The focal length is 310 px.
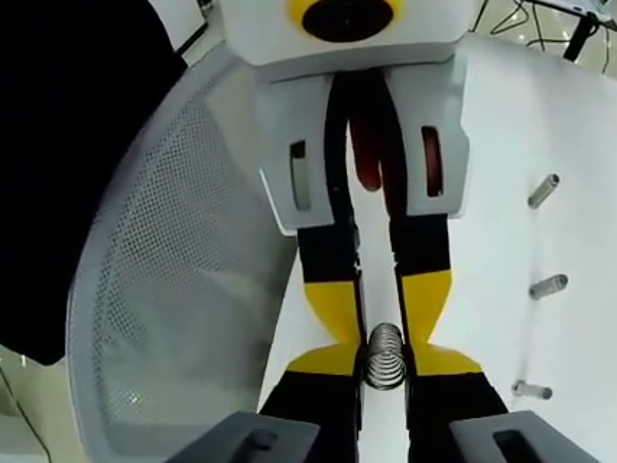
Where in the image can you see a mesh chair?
[181,294]

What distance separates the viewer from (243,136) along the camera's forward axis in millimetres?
310

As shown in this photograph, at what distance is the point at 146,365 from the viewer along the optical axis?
9.82 inches

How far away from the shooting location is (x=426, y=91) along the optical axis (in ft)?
0.324

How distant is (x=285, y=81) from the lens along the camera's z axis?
109mm

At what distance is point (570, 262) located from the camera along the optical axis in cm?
24.6

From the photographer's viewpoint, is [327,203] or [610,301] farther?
[610,301]

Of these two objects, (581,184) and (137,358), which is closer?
(137,358)

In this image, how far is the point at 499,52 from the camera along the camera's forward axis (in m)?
0.385

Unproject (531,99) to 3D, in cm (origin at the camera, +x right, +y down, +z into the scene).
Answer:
(32.5, -20.0, 33.6)

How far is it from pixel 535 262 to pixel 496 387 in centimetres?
14.0

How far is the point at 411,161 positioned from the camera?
10.7 cm

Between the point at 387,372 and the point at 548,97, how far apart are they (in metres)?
0.482

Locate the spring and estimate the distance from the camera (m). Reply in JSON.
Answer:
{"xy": [385, 358], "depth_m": 0.112}

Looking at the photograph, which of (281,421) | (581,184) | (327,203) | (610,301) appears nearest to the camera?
(281,421)

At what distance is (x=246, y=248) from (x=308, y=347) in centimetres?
13.6

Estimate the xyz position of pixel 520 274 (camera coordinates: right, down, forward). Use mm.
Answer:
(216, 49, 259)

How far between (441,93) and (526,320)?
0.263 meters

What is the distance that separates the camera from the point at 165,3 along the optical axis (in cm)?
151.9
